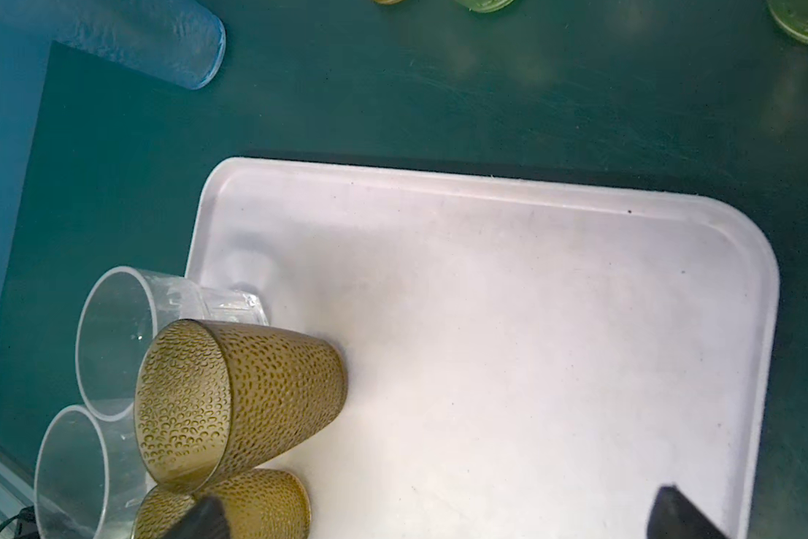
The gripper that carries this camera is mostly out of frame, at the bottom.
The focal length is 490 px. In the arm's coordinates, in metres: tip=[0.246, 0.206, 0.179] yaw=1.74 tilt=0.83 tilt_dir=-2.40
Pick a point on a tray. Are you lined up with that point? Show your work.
Tray: pixel (551, 323)
Where the gripper would land, going straight down: (597, 414)
Offset right in the image ≈ -0.020 m
Offset up in the image ≈ 0.040 m
Image right, in the arm's axes = (cos(yaw), sin(yaw)) = (cos(1.74), sin(1.74)) = (-0.168, 0.986)
Image up, in the arm's axes = (-sin(yaw), cos(yaw)) = (-0.986, -0.168)
Move = offset right × image right + offset up × image up = -0.020 × (-0.168, 0.986) + 0.040 × (-0.986, -0.168) = (-0.036, -0.026) m
Target = tip + move = (0.246, 0.206) + (-0.036, -0.026) = (0.210, 0.180) m
Distance to move = √((-0.036)² + (-0.026)²) = 0.044 m
Lined up (within 0.02 m)? 0.044 ≥ 0.02, so no
